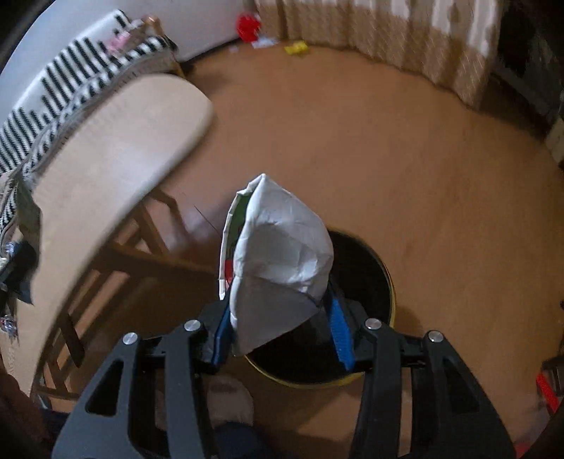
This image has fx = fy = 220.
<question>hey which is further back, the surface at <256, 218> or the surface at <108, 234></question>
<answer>The surface at <108, 234> sits farther back.</answer>
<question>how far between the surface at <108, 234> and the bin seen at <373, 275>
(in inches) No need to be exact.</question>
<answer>It comes to 14 in.</answer>
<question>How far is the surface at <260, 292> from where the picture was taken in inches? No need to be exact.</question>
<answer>I'd estimate 3 in.</answer>
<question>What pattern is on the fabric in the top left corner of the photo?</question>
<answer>The fabric has black and white stripes and patterned bands.</answer>
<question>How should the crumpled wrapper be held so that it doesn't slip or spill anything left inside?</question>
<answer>Gently but firmly, kept upright</answer>
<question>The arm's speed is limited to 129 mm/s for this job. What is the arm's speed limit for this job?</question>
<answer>129 mm/s</answer>
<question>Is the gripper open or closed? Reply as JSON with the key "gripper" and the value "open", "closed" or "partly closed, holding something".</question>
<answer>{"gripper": "partly closed, holding something"}</answer>
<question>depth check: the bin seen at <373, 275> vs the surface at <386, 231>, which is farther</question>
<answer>That would be the surface at <386, 231>.</answer>
